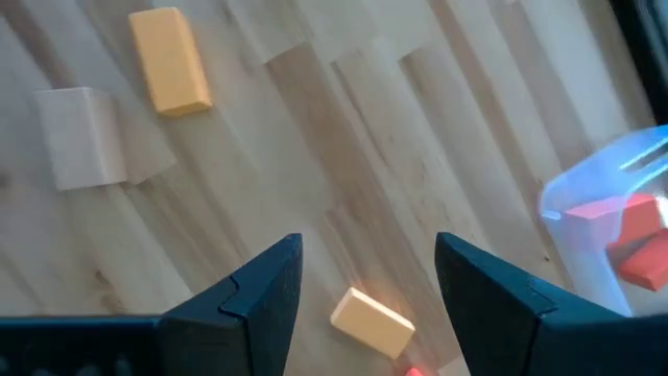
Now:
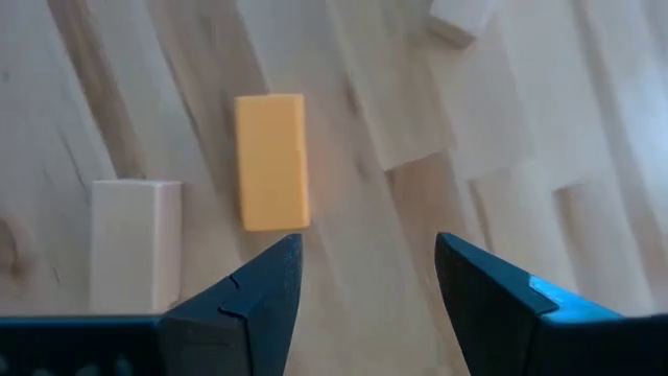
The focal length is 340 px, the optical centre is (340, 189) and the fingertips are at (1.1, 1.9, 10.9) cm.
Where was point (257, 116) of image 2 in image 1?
[148, 26]
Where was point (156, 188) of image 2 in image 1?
[84, 91]
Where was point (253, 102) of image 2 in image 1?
[142, 16]
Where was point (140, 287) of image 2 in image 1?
[90, 168]
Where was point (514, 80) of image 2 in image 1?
out of view
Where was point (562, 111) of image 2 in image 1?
out of view
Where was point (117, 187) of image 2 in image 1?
[54, 92]
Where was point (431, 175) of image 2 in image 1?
[300, 61]
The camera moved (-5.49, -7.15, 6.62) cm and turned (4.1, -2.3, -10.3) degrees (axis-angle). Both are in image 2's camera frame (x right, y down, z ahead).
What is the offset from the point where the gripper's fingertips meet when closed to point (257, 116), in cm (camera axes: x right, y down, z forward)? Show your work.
Same point in image 1: (148, 26)
Lens distortion: small
Corrected for the turn = (148, 26) rotated by (-4.1, 2.3, 10.3) degrees = (200, 29)
Disparity in y = 29 - 116 = -87 px
Pixels from centre = 29 - 189 = -160 px
Depth = (focal length * move down - pixels from centre * move ahead) / disparity = (340 * (-7.15) - (-160) * 6.62) / (-87) = (-2431 - (-1059.2)) / (-87) = -1371.8 / (-87) = 15.8 cm
Right of the camera = (x - centre x) * depth / focal length = (257 - 340) * 15.8 / 340 = -3.9 cm
Down from the camera = (y - centre y) * depth / focal length = (116 - 189) * 15.8 / 340 = -3.4 cm
From the fingertips = (right, down, depth) - fingertips = (-3.9, -3.4, 15.8) - (1.1, 1.9, 10.9) = (-5.0, -5.3, 4.9) cm
If I closed now, would that point be between the fingertips? no
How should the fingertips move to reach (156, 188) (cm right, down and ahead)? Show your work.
Same point in image 1: (84, 91)
Lens distortion: small
Corrected for the turn = (84, 91) rotated by (-4.1, 2.3, 10.3) degrees = (128, 78)
Disparity in y = 78 - 188 = -110 px
Pixels from centre = 78 - 189 = -111 px
Depth = (focal length * move down - pixels from centre * move ahead) / disparity = (340 * (-7.15) - (-111) * 6.62) / (-110) = (-2431 - (-734.82)) / (-110) = -1696.18 / (-110) = 15.4 cm
Right of the camera = (x - centre x) * depth / focal length = (156 - 340) * 15.4 / 340 = -8.3 cm
Down from the camera = (y - centre y) * depth / focal length = (188 - 189) * 15.4 / 340 = 0.0 cm
From the fingertips = (right, down, depth) - fingertips = (-8.3, 0.0, 15.4) - (1.1, 1.9, 10.9) = (-9.4, -1.9, 4.5) cm
If I closed now, would that point be between the fingertips? no
